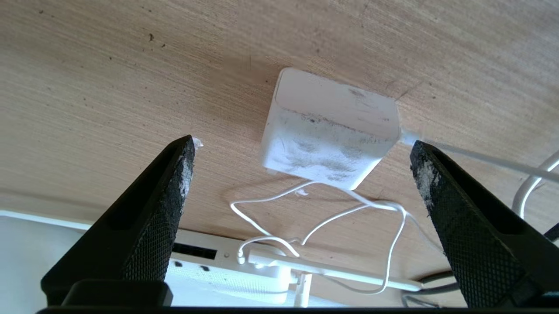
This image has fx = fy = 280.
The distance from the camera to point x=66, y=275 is 0.059 metres.
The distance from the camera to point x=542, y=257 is 0.065 metres.
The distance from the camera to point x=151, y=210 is 0.077 metres.
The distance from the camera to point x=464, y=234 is 0.082 metres.
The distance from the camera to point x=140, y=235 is 0.069 metres.
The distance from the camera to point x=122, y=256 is 0.063 metres.
